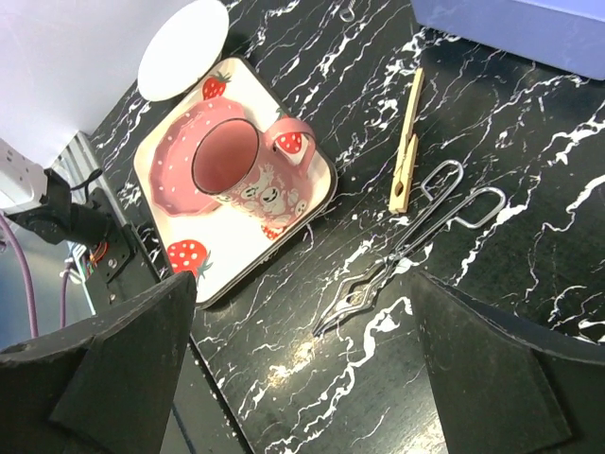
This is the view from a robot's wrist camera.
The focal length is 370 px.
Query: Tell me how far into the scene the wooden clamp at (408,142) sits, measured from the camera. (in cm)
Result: Around 41.2 centimeters
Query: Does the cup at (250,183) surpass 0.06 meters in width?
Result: Yep
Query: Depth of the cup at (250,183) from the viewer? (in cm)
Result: Around 36.4 centimeters
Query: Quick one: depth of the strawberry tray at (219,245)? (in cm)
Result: Around 50.2 centimeters
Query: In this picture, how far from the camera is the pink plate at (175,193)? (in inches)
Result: Around 22.2 inches
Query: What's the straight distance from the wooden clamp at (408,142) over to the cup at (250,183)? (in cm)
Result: Around 18.3 centimeters
